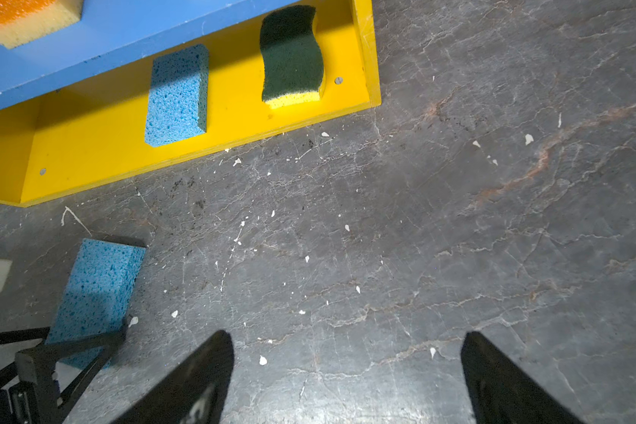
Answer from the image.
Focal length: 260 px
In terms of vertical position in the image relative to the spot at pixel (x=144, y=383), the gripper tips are further up.
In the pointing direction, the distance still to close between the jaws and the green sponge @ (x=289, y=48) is 26.7 cm.
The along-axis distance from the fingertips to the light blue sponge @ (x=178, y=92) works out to 28.0 cm.
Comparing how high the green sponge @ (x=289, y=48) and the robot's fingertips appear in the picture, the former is higher.
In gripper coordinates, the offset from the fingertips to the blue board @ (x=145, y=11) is 14.2 cm left, 11.6 cm up and 15.9 cm forward.
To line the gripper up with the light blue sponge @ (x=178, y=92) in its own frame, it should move 20.7 cm left and 5.3 cm up.
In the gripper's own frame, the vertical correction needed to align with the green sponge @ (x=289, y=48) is 9.8 cm up.
